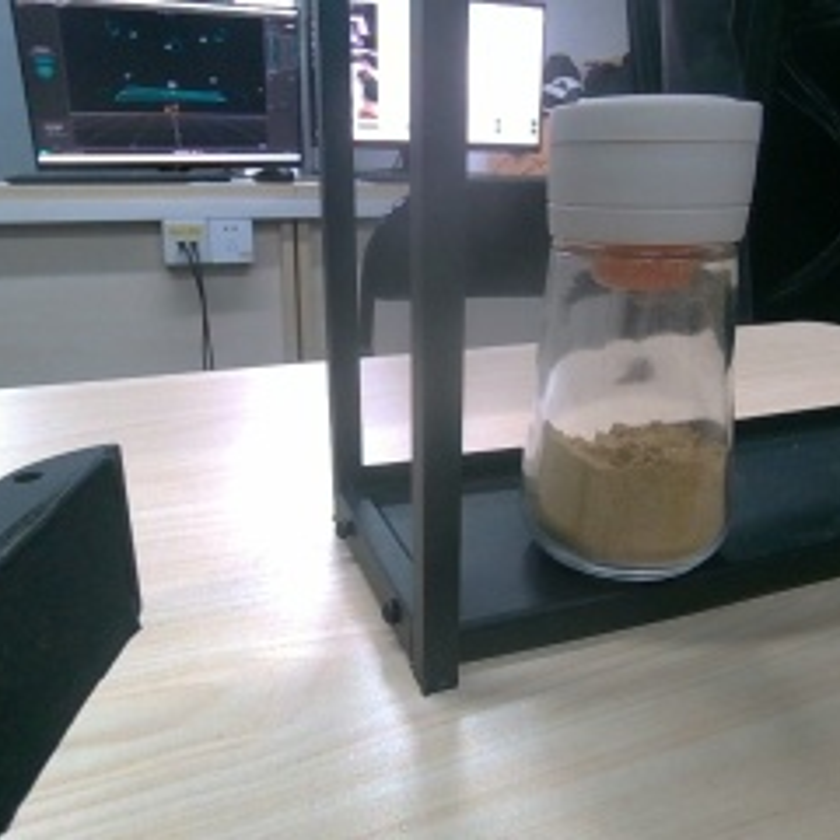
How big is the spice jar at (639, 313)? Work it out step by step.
Physical span ≈ 14.7 cm
Endpoints: (618, 575), (657, 97)
Span in the image = √((657 - 618)² + (575 - 97)²) = 480 px
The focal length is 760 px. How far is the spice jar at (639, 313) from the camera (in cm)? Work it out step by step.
Distance from the camera = focal length · physical span / span in the image = 760 · 14.7 / 480 = 23.3 cm
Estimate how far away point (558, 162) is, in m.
0.231
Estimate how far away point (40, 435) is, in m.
0.459
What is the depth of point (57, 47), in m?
1.685
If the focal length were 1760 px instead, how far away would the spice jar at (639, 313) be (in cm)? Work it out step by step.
Distance from the camera = focal length · physical span / span in the image = 1760 · 14.7 / 480 = 53.9 cm
